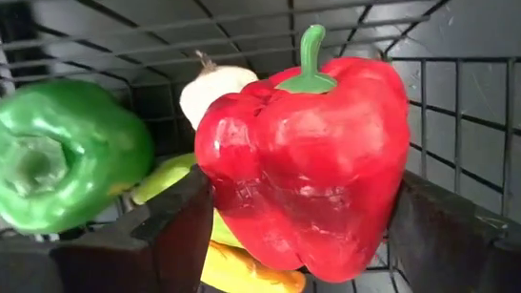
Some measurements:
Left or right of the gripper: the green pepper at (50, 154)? Left
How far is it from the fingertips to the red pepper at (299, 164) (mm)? About 31 mm
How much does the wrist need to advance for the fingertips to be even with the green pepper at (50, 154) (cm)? About 3.2 cm
